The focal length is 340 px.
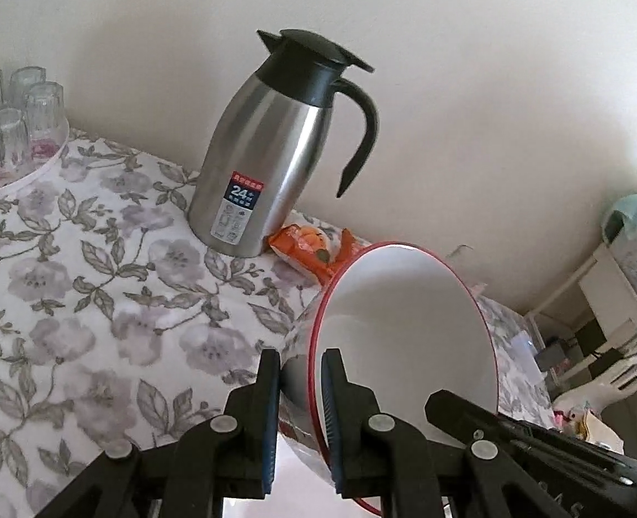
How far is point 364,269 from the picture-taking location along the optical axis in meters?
0.149

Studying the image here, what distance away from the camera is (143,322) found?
301mm

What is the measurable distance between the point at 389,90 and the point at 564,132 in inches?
13.72

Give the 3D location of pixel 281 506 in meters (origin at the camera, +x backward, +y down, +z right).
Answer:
(-0.218, 0.197, -0.026)

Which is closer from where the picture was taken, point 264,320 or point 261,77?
point 261,77

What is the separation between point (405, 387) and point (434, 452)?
0.340 ft

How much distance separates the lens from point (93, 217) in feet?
1.132

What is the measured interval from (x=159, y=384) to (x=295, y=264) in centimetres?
23.0

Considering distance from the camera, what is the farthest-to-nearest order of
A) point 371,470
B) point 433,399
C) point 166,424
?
1. point 166,424
2. point 433,399
3. point 371,470

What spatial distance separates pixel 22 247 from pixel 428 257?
0.395m

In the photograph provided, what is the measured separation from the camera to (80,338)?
25.3 cm

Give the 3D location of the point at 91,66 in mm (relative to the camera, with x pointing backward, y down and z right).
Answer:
(-375, -306, -345)

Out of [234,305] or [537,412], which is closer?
[234,305]

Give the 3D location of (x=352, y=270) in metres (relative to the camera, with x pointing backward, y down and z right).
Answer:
(-0.138, 0.005, 0.014)

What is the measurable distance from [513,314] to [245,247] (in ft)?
2.113

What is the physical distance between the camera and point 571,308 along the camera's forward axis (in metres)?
0.757

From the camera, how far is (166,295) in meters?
0.329

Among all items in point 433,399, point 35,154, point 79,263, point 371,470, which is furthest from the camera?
point 35,154

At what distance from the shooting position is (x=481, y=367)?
0.152 metres

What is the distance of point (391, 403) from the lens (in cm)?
16.6

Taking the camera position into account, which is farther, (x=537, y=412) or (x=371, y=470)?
(x=537, y=412)

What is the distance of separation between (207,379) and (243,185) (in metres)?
0.202

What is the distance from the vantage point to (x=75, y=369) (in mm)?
232
